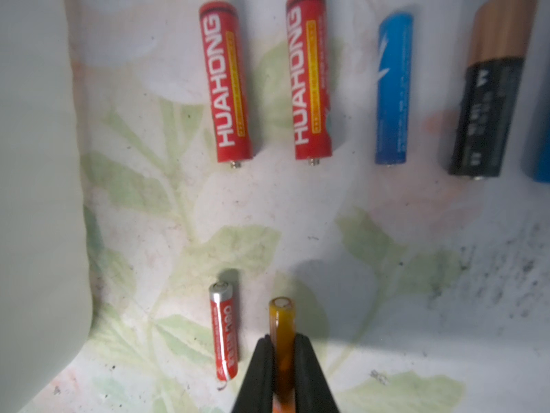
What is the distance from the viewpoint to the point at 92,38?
94 mm

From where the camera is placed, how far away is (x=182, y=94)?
93 mm

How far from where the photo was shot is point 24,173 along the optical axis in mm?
77

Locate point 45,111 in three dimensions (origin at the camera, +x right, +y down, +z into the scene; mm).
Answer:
(-82, -31, 83)

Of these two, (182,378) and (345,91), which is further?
(182,378)

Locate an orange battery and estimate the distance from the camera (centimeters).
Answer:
[281, 315], 8.6 centimeters

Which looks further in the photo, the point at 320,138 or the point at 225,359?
the point at 225,359

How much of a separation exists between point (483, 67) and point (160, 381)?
0.600 feet

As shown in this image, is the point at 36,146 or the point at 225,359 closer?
the point at 36,146

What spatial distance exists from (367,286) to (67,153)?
5.21 inches

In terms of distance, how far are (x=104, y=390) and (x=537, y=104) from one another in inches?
9.03

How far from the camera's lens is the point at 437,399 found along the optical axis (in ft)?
0.334

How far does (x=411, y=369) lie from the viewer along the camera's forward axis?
101 mm

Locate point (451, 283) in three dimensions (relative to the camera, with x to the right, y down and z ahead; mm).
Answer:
(71, 29, 92)

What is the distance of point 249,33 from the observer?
86mm

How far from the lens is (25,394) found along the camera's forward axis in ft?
0.271

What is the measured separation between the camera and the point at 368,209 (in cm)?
9.2

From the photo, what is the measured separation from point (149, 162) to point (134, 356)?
9.5 cm
